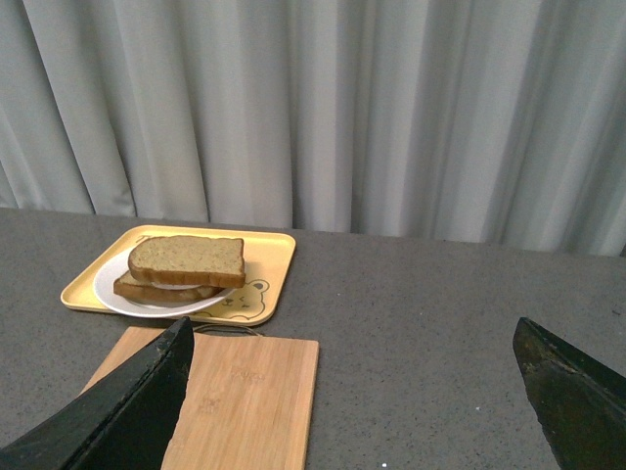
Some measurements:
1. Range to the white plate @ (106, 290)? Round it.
21 inches
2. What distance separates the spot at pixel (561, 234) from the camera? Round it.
26 inches
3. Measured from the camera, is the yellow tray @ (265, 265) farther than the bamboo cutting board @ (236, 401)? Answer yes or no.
Yes
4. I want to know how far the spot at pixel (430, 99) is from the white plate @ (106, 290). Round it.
22 inches
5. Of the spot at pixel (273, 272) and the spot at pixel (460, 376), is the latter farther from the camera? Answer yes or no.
No
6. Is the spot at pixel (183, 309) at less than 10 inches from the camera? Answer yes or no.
No
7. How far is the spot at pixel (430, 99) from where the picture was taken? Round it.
24 inches
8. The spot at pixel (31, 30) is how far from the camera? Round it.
24 inches
